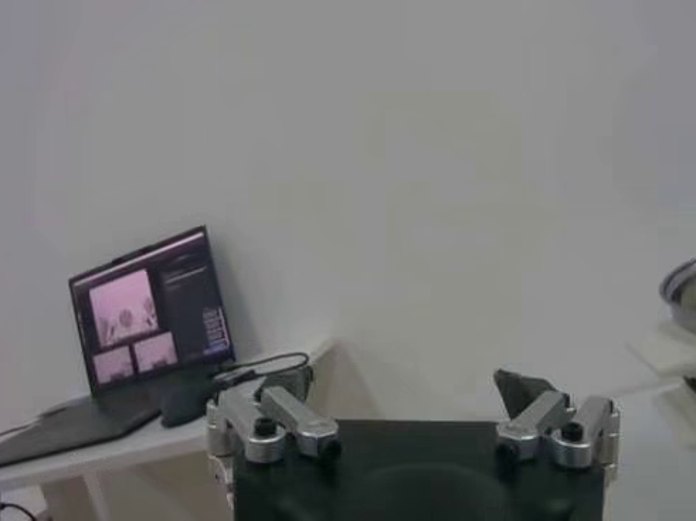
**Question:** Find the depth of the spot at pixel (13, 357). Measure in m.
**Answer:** roughly 1.159 m

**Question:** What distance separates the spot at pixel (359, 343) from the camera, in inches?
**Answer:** roughly 32.0 in

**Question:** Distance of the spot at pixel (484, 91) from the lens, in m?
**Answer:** roughly 0.683 m

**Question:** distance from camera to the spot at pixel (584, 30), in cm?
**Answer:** roughly 62.0 cm

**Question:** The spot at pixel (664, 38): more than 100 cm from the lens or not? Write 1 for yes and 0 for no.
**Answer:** 0

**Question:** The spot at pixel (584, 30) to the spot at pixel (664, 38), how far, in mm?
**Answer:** roughly 102 mm

